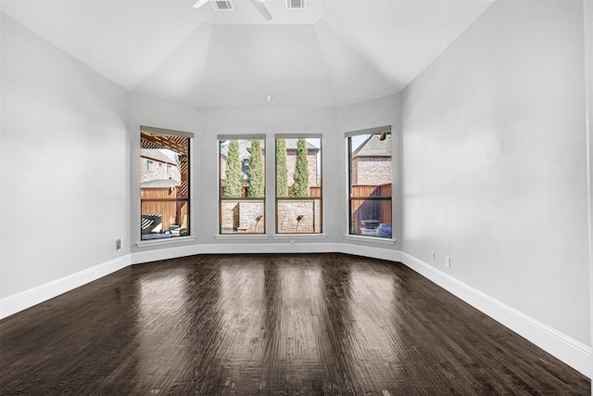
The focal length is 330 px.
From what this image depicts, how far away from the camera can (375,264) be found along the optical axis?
17.0 feet

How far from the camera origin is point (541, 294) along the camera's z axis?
7.78 feet

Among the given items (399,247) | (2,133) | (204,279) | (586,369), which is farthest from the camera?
(399,247)

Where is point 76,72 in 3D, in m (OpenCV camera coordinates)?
(-2.73, -1.55, 4.07)

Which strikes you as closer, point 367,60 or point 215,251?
point 367,60

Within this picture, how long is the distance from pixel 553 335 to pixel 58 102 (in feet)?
16.9

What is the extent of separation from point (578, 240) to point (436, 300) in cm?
156

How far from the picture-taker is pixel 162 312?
306 centimetres

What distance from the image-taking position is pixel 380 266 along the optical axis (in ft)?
16.5

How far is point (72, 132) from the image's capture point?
3975 millimetres

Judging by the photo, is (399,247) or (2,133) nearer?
(2,133)

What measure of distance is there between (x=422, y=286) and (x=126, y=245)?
14.5 feet

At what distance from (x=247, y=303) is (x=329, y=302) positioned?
83 centimetres

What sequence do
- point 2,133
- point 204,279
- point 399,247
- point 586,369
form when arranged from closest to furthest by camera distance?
point 586,369, point 2,133, point 204,279, point 399,247

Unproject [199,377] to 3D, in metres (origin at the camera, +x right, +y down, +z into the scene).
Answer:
(-0.57, 1.06, 1.93)

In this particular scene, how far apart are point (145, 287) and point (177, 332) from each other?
1584 millimetres

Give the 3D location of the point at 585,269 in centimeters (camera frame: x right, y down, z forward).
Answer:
(180, 44, 204)

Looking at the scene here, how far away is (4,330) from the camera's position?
2.69 meters

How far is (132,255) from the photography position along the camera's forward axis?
209 inches

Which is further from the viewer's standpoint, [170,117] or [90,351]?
[170,117]

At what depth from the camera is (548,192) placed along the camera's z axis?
2318 mm

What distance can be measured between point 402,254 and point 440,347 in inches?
121

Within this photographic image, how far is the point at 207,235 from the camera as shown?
20.3 feet
